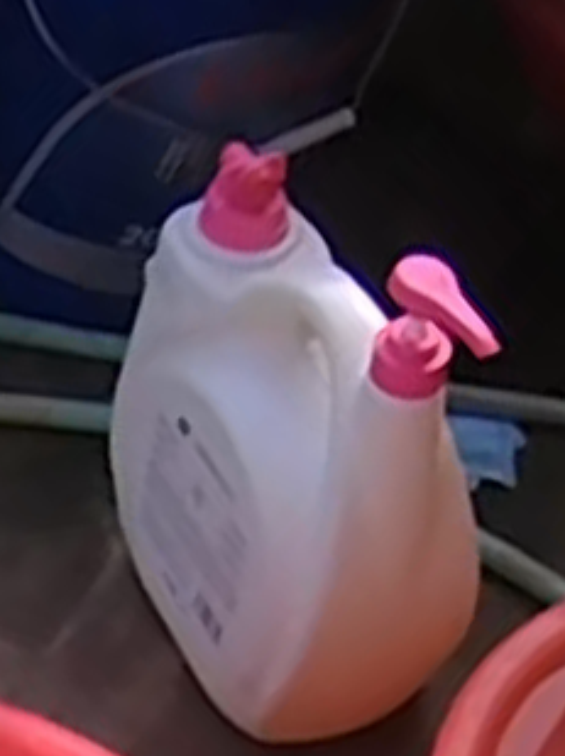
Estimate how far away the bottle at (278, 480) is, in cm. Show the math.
Endpoints: (282, 156), (240, 729)
Real span: about 30.6 cm
Apparent span = sqrt((282 - 240)^2 + (729 - 156)^2) = 575 px
Focal length: about 1620 px
Distance from the camera = focal length * real span / apparent span = 1620 * 30.6 / 575 = 86.2 cm
